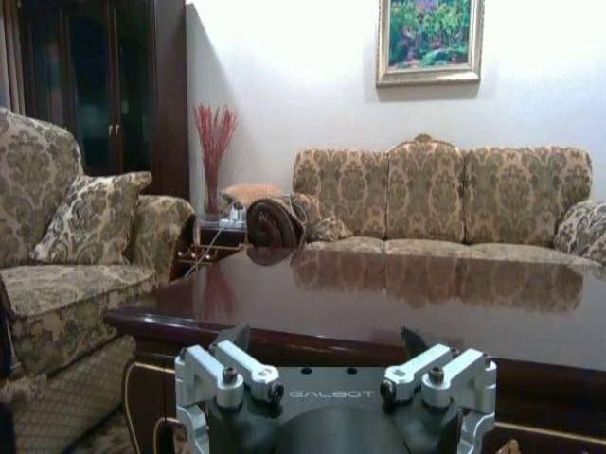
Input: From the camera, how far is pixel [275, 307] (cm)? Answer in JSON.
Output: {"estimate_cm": 73}
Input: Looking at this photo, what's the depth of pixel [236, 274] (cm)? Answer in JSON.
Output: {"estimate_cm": 101}
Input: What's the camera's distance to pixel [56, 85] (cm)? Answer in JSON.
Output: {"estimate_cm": 296}
